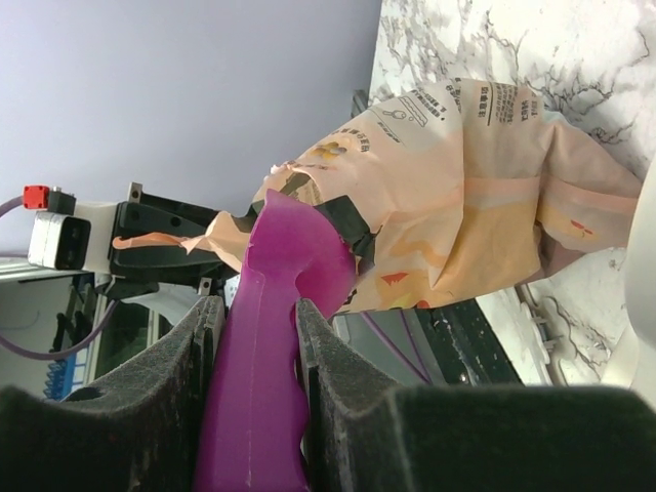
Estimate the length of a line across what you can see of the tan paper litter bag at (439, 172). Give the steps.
Real size ≈ 13.8 cm
Opposite edges: (414, 90), (478, 294)
Size in the image = √((478 − 414)² + (294 − 90)²) = 214 px
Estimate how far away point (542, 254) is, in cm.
28.4
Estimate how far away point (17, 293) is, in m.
3.00
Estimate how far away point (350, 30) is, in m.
0.65
